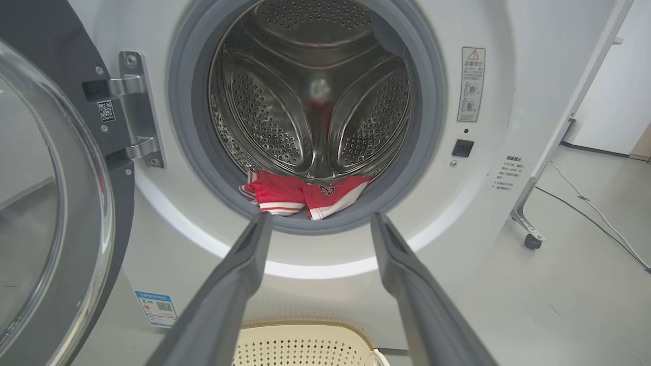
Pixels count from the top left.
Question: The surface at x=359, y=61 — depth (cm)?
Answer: roughly 54.0 centimetres

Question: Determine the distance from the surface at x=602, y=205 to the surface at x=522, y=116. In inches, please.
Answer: roughly 72.4 inches

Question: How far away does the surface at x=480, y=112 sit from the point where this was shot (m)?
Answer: roughly 0.283 metres

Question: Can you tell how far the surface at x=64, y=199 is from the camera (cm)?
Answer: roughly 20.4 centimetres

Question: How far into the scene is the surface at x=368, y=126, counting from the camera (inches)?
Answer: roughly 24.7 inches

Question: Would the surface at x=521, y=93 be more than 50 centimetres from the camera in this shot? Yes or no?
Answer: no

